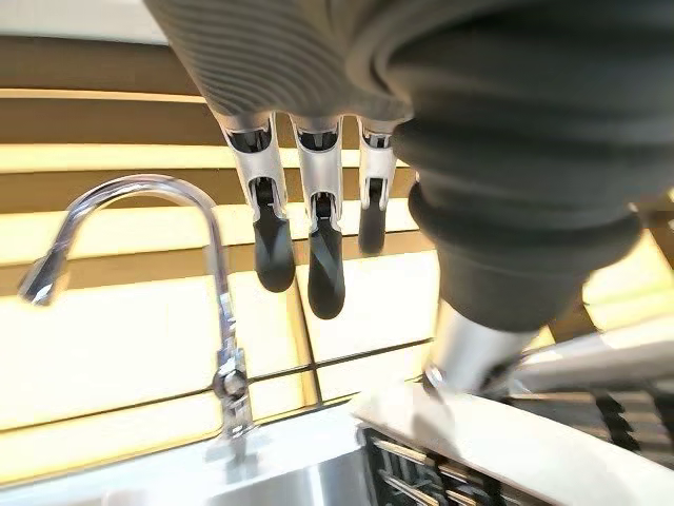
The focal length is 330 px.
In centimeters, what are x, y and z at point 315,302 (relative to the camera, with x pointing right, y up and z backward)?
(-1.3, -1.3, -14.2)

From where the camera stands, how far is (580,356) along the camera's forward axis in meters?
0.15

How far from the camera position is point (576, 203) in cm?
6.1

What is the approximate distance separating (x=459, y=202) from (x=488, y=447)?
0.364 ft

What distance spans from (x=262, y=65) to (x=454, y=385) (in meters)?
0.13

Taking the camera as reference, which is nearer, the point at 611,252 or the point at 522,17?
the point at 522,17

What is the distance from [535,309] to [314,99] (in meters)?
0.08

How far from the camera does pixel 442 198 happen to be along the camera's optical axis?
74 mm

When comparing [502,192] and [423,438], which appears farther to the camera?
[423,438]

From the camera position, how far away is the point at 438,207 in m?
0.08

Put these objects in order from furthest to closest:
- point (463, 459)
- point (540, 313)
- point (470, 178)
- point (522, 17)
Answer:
point (463, 459), point (540, 313), point (470, 178), point (522, 17)

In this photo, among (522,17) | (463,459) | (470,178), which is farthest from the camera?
(463,459)

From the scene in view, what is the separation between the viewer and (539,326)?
0.342 feet

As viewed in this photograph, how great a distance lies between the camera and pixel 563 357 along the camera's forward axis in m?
0.15

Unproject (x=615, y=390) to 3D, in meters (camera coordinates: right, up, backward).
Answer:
(0.121, -0.053, -0.147)

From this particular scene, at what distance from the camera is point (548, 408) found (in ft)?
0.51

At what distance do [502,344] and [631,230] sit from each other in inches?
2.26

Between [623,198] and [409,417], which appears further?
[409,417]

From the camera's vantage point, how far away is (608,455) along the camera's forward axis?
0.12m

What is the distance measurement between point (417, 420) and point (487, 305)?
0.249 feet

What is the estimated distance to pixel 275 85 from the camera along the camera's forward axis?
7.5cm

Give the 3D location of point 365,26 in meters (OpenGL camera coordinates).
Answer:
(0.003, 0.039, -0.053)

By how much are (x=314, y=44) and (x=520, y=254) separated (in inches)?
2.37
